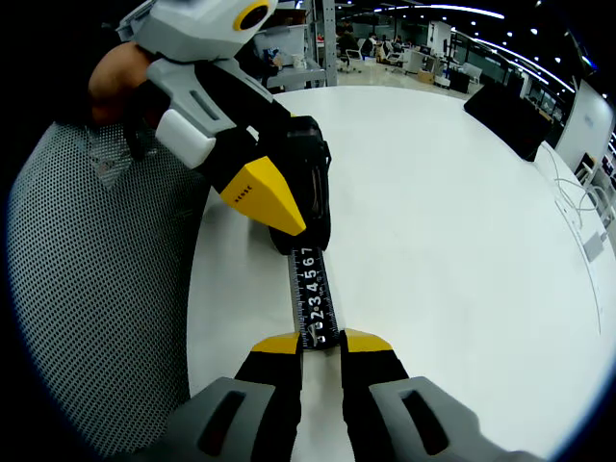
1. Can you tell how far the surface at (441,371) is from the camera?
around 102 millimetres
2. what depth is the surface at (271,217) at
around 108 millimetres
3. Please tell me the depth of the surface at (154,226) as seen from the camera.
around 147 millimetres
